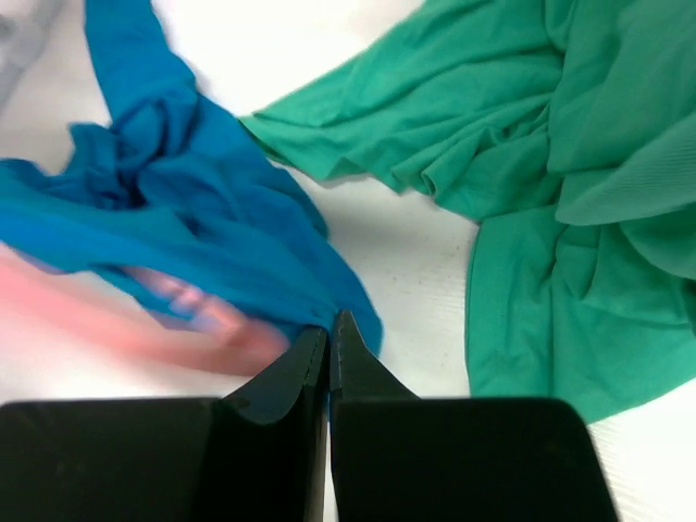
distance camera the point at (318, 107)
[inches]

About 13.7 inches from the camera.

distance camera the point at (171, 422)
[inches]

About 1.3 inches from the camera.

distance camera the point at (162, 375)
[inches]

About 13.3 inches from the camera.

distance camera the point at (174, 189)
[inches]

About 13.4 inches from the camera.

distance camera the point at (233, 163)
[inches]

About 13.6 inches from the camera.

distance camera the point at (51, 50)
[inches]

About 19.2 inches from the camera.

